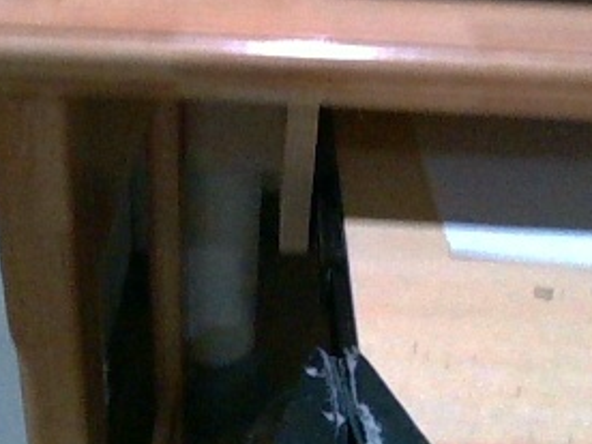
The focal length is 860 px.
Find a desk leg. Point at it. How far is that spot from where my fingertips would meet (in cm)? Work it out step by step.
Where the fingertips would meet: at (340, 385), depth ~ 10.2 cm
Desk leg: at (48, 258), depth ~ 40.8 cm
Forward = object depth - fingertip depth = 40.8 - 10.2 = 30.6 cm
Right of the fingertips ~ -11.2 cm
Down from the fingertips ~ 0.4 cm
Total distance = sqrt(forward**2 + right**2 + down**2) = sqrt(30.6**2 + (-11.2)**2 + 0.4**2) = 32.6 cm
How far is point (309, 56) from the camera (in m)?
0.34
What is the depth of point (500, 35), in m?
0.36
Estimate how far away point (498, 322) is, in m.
0.32
